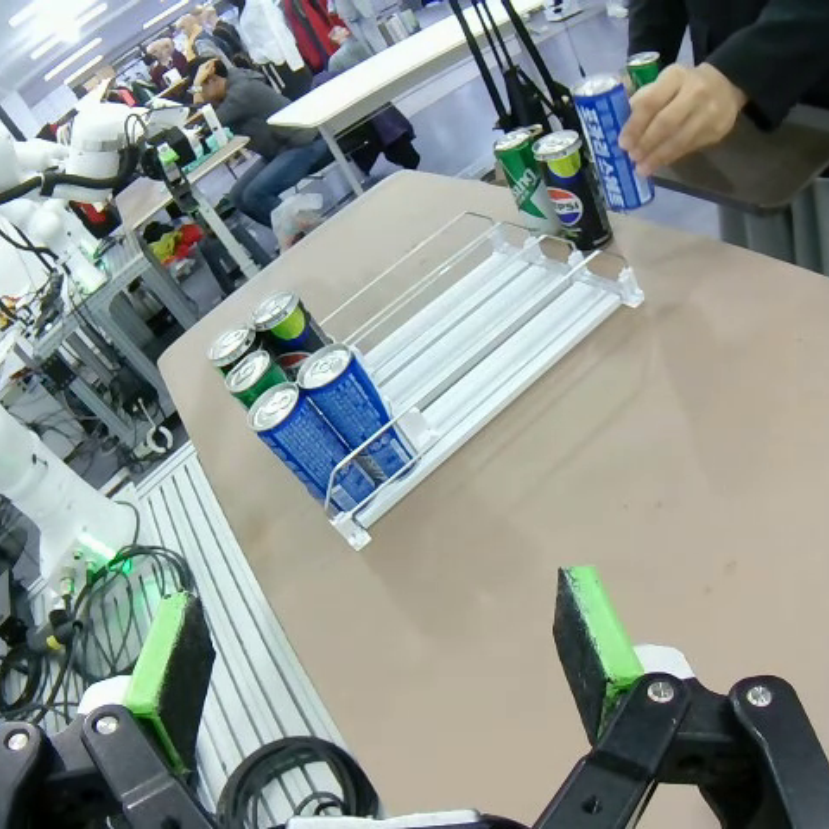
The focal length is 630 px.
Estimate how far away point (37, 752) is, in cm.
8.3
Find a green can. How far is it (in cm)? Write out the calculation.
Location: (258, 372)
Edges: (230, 393), (275, 363)
Size in the image = sqrt((275 - 230)^2 + (393 - 363)^2) = 54 px
Real size ≈ 4.9 cm
Distance = focal length * real size / size in the image = 630 * 4.9 / 54 = 57.2 cm
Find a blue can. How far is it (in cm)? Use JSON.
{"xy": [284, 418], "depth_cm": 49.0}
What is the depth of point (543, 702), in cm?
38.8
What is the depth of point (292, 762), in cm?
58.7
